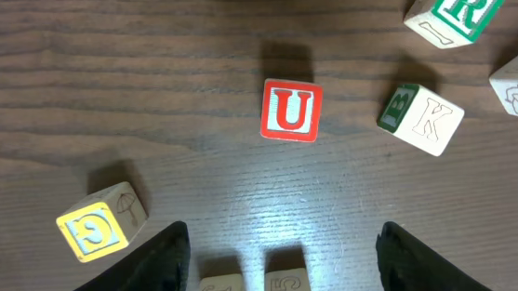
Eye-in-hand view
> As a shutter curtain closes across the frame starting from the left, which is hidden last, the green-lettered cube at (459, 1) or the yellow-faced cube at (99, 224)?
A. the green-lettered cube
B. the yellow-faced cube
A
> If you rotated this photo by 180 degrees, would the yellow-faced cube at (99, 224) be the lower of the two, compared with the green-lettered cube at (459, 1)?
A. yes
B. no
B
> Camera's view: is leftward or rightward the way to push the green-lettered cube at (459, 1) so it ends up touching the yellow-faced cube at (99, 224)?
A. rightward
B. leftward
B
